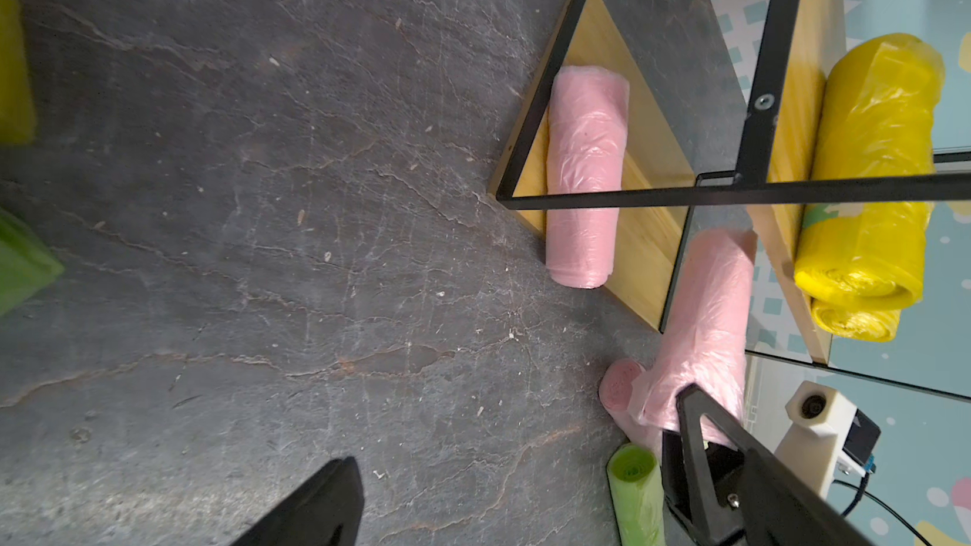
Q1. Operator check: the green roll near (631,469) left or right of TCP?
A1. right

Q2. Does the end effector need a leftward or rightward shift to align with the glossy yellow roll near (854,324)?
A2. right

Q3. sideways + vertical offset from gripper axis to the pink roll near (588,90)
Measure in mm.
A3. 31 right, 64 up

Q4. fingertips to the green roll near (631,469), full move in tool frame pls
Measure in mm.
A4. 92 right, 283 down, 216 forward

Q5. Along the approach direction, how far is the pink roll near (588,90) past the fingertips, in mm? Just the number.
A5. 236

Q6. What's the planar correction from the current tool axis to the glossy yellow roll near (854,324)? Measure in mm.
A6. 191 right, 54 down

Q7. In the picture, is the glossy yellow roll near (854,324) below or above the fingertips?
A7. above

